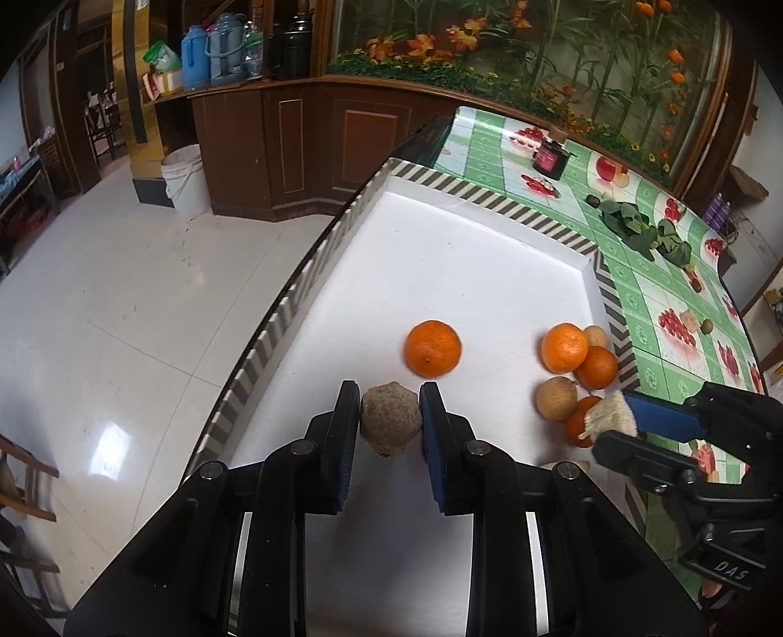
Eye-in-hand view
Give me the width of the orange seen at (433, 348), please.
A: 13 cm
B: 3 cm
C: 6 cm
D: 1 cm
B
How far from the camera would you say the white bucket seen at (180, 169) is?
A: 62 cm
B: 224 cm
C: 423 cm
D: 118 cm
D
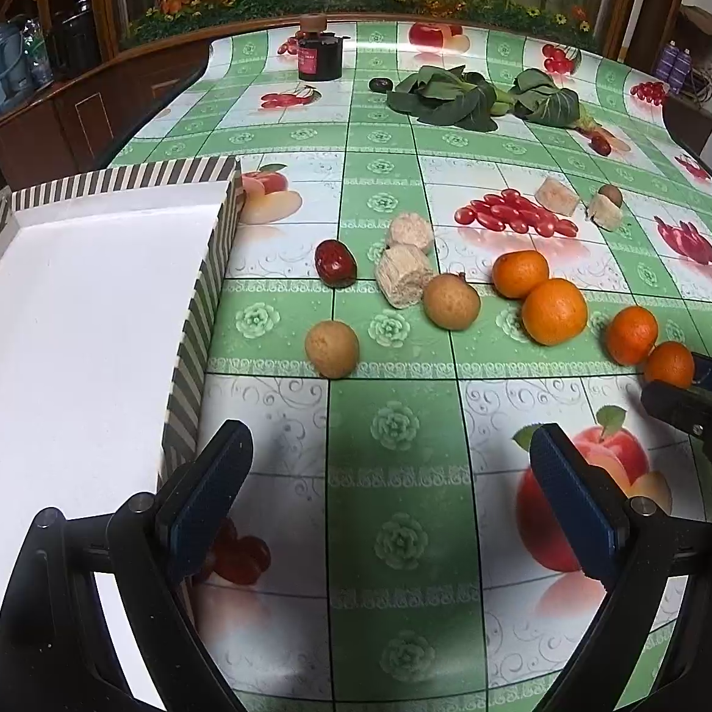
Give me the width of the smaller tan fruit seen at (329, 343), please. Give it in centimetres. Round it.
2 cm.
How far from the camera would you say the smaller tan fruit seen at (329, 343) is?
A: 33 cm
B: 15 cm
B
